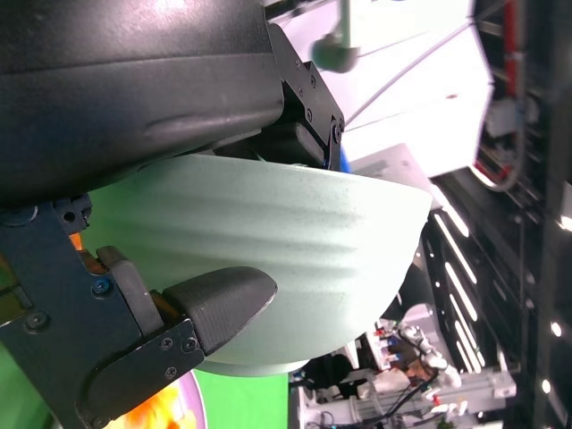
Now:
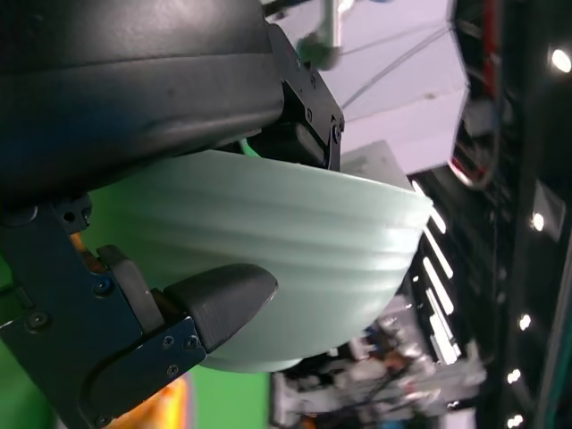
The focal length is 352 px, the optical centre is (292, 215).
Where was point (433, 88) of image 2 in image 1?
[454, 87]
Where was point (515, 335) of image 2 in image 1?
[545, 344]
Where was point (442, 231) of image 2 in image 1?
[465, 236]
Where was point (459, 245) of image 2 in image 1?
[483, 249]
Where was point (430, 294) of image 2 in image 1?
[452, 300]
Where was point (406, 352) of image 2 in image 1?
[429, 362]
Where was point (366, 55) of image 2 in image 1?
[384, 56]
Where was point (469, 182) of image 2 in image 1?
[493, 185]
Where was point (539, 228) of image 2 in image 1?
[569, 229]
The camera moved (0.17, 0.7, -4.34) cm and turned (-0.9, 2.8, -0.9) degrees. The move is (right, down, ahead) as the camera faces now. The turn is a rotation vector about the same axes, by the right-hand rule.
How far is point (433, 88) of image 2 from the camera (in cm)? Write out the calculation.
Match in image 1: (454, 87)
Lens distortion: small
Without the rotation = (454, 87) rotated by (0.9, -2.8, 0.9) degrees = (436, 86)
Shift in x = 436 - 433 = 3 px, too small to triangulate
Estimated depth ≈ 183.1 cm
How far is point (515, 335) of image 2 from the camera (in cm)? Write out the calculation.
Match in image 1: (545, 344)
Lens distortion: small
Without the rotation = (545, 344) rotated by (0.9, -2.8, 0.9) degrees = (517, 337)
Shift in x = 517 - 515 = 2 px, too small to triangulate
Estimated depth ≈ 440.4 cm
